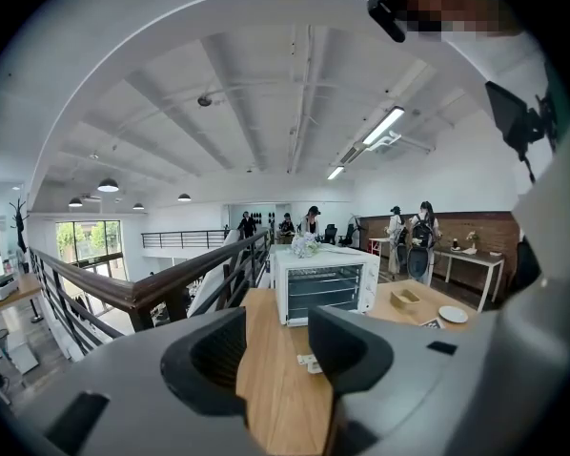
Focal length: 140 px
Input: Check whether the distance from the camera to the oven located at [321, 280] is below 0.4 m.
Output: no
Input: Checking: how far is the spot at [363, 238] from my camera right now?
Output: approximately 5.41 m
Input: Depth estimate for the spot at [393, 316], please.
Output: approximately 0.52 m
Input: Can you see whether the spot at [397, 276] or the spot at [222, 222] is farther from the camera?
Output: the spot at [222, 222]
